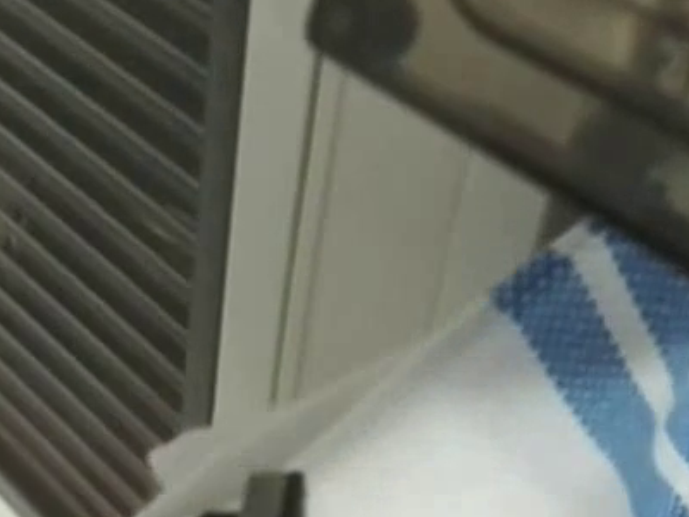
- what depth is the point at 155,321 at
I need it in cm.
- 25.6 cm
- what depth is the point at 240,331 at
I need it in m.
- 0.231 m
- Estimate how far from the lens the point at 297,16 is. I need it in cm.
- 19.4 cm
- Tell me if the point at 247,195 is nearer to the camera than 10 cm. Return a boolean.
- false
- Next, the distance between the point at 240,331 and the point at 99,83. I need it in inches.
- 2.2 in
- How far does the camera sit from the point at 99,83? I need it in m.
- 0.248 m
